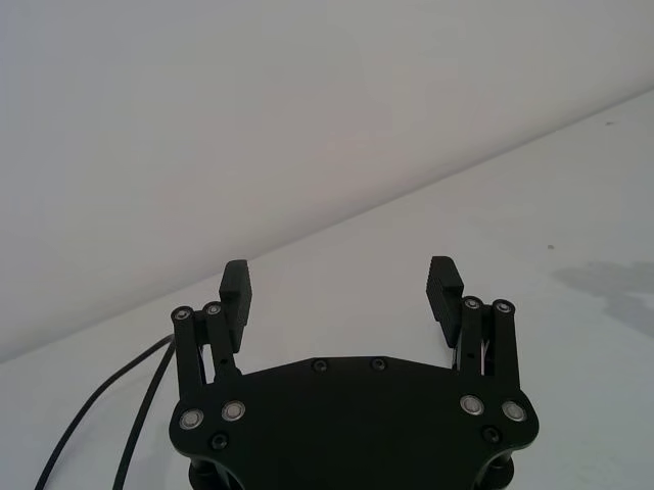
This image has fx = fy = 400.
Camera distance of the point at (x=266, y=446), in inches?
In this image, the depth of the point at (x=266, y=446) is roughly 3.9 in.
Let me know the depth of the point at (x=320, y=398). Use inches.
The z-distance from the camera to the point at (x=320, y=398) is 4.3 in.
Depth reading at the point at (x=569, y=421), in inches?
From the lens, the point at (x=569, y=421) is about 9.8 in away.
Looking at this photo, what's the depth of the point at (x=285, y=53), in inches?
The camera is separated from the point at (x=285, y=53) by 15.9 in.
